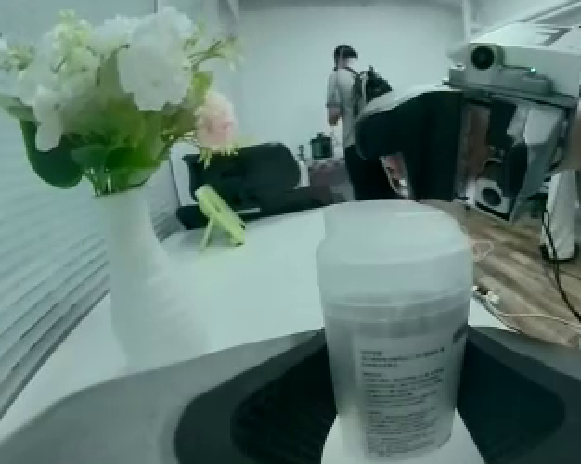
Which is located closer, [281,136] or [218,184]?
[218,184]

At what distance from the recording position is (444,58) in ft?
9.074

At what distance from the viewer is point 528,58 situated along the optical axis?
0.117 metres

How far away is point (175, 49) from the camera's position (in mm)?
152

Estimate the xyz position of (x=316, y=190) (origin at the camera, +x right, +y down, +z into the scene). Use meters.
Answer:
(0.077, -0.127, 0.864)

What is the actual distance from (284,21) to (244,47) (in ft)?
1.748

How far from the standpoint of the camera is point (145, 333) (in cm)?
27.4

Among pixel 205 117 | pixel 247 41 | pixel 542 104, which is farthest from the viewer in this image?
pixel 247 41

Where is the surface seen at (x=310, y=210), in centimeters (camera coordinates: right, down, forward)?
(6.1, -6.6, 88.4)

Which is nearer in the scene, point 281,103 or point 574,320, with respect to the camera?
point 574,320

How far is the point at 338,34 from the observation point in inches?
106.02

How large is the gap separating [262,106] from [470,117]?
305.1cm

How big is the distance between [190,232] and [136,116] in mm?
726

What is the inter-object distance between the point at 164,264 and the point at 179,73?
0.201 m

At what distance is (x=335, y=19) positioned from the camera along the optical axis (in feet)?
8.654

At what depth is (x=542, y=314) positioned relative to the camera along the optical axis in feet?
3.336

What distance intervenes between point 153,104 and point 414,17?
12.531 feet

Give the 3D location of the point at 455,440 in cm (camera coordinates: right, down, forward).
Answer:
(10.9, 16.4, 16.4)

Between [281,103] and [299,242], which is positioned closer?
[299,242]

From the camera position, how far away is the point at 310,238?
648 millimetres

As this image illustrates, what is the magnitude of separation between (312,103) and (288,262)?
9.200 ft

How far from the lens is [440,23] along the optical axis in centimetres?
261.0

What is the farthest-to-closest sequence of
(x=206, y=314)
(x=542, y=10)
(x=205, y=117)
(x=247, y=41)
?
(x=247, y=41)
(x=542, y=10)
(x=206, y=314)
(x=205, y=117)
